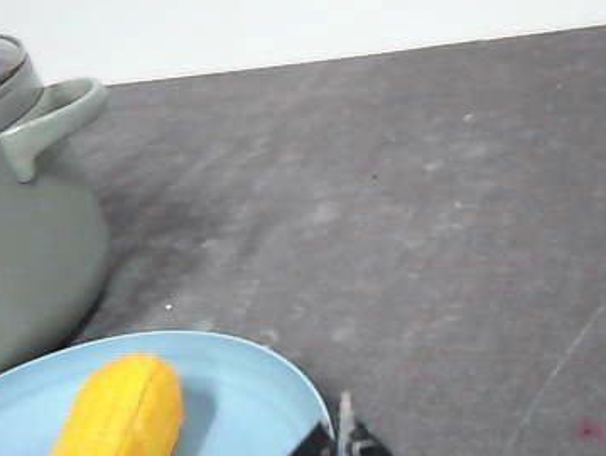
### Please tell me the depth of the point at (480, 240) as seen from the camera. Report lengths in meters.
0.419m

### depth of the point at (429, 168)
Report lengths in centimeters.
51.7cm

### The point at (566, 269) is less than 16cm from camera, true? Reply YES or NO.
NO

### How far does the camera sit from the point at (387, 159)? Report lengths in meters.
0.547m

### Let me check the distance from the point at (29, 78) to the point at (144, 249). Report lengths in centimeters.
14.7cm

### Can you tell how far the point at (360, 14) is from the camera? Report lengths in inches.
30.4in

